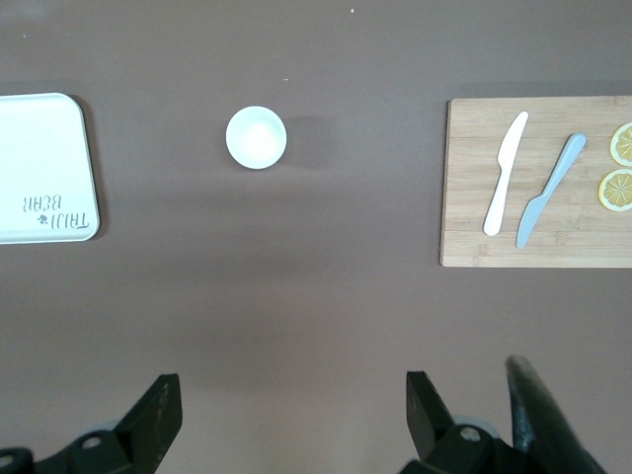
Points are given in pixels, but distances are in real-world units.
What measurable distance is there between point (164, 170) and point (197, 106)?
0.108 metres

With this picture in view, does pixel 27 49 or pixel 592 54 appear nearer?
pixel 592 54

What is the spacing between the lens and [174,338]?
0.628m

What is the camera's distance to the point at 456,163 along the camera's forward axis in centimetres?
53.5

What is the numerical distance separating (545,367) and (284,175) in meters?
0.510

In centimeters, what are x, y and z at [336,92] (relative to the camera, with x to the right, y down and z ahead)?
(2.5, -20.7, 54.0)

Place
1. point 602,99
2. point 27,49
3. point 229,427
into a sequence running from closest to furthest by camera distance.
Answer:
point 602,99 → point 27,49 → point 229,427

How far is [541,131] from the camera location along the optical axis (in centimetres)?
52.1

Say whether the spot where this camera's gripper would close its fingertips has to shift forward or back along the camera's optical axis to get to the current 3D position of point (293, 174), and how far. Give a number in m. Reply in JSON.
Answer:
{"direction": "forward", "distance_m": 0.402}

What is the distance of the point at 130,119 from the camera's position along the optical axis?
56.2cm

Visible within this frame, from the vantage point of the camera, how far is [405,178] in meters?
0.557

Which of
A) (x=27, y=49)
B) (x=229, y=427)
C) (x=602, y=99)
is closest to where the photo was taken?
(x=602, y=99)

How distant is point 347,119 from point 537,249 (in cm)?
33.5

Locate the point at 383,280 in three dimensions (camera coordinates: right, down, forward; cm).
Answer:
(10.0, 6.5, 58.9)

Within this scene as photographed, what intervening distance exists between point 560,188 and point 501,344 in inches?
9.91

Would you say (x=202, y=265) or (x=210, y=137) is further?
(x=202, y=265)

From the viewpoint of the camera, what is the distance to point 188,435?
663 millimetres

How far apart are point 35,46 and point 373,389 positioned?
2.394ft

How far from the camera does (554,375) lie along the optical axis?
0.604 meters

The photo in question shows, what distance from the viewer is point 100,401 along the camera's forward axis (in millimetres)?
660

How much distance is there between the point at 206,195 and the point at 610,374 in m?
0.691

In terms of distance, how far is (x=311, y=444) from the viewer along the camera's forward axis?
654mm

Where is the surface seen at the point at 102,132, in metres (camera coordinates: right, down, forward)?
(-0.324, -0.159, 0.568)

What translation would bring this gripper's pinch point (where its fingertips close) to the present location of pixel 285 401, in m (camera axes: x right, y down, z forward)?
(-0.044, 0.214, 0.476)

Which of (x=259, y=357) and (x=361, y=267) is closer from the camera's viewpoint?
(x=361, y=267)

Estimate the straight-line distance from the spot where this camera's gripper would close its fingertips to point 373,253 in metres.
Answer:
0.430

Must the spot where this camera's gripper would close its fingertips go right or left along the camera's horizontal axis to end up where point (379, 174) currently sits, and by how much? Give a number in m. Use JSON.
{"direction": "right", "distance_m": 0.100}
